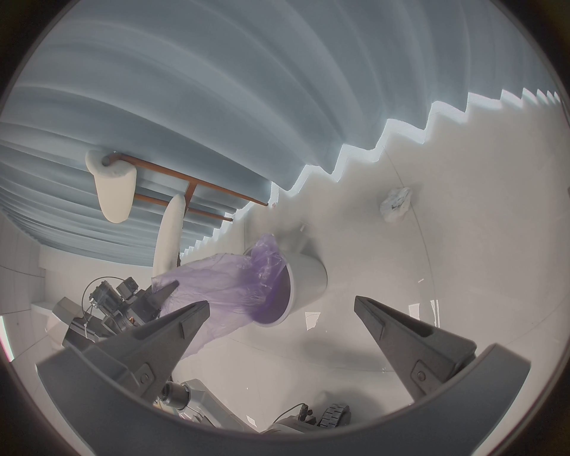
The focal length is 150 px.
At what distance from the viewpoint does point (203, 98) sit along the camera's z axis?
313mm

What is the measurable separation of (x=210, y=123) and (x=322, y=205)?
0.480 metres

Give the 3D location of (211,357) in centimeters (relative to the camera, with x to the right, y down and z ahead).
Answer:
(-57.9, 101.5, 92.2)

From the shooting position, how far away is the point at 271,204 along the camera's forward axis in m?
0.788

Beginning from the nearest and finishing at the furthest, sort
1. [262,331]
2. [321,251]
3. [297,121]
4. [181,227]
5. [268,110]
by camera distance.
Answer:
[268,110], [297,121], [181,227], [321,251], [262,331]

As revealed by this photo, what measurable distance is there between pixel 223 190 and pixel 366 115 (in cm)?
58.0

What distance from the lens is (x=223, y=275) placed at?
0.308 m

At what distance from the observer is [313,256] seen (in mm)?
578

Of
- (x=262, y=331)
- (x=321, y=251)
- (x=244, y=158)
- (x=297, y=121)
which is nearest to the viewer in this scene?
(x=297, y=121)

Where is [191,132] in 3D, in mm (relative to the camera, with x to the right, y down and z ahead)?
(-260, -268, 347)

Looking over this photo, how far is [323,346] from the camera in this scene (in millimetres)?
467

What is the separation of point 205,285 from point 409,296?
1.722 ft

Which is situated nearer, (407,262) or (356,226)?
(407,262)

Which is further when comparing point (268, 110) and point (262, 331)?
point (262, 331)

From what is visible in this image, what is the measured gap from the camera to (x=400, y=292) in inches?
14.28

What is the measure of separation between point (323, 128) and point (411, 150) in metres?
0.314

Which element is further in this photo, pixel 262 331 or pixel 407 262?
pixel 262 331

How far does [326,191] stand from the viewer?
59.5cm

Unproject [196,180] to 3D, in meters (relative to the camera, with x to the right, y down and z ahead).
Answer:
(-0.333, -0.184, 0.521)

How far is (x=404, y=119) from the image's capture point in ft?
1.215

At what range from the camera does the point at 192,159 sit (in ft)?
1.582

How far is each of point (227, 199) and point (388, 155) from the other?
2.538 feet

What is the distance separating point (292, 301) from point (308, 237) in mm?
322
